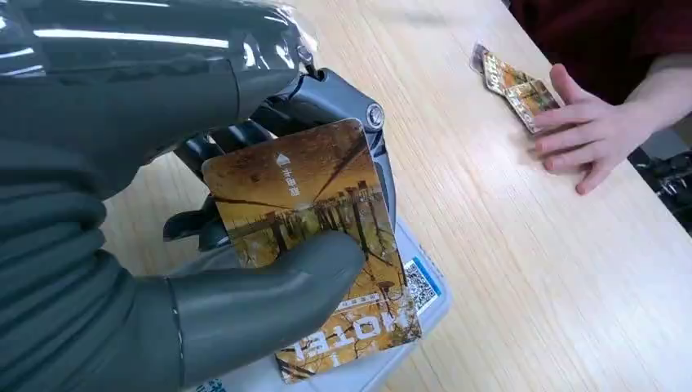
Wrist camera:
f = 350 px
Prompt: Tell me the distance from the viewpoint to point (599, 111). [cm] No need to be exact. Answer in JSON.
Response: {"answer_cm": 34}

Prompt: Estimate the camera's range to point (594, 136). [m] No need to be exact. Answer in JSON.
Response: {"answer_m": 0.33}

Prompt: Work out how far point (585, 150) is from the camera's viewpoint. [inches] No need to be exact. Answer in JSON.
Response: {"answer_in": 13}

